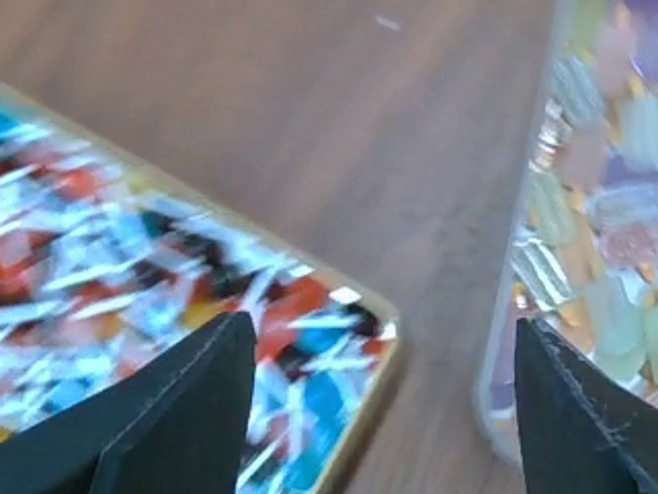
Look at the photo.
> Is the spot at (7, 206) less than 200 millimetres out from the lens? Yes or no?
no
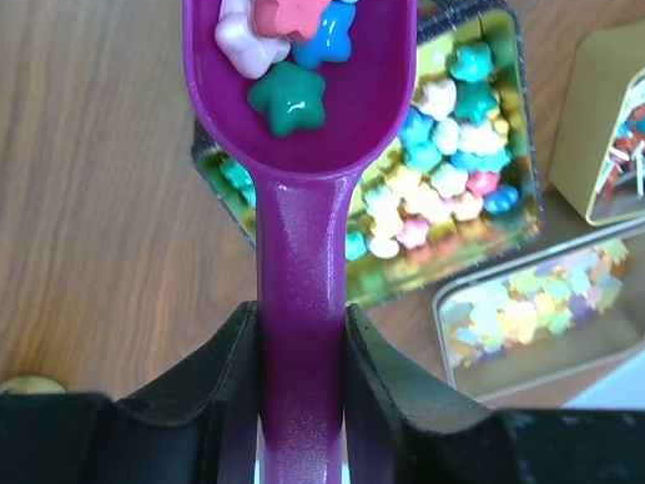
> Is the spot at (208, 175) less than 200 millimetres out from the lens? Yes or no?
no
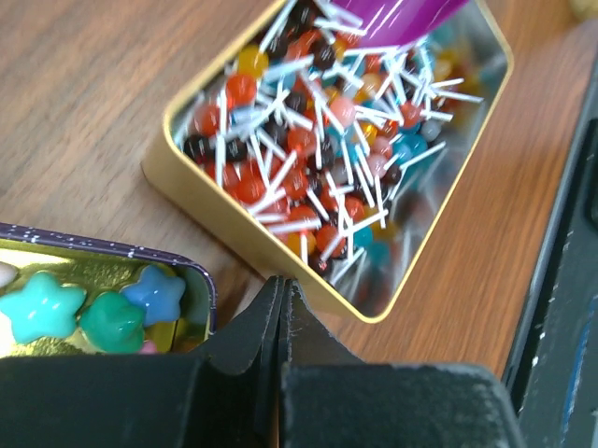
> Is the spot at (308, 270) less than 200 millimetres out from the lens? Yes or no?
yes
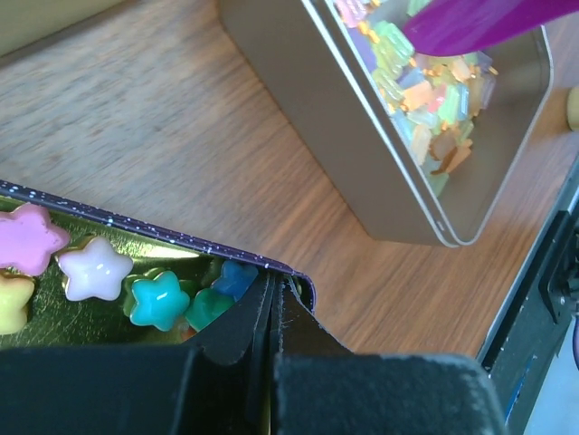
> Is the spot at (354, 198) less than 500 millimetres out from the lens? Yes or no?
yes
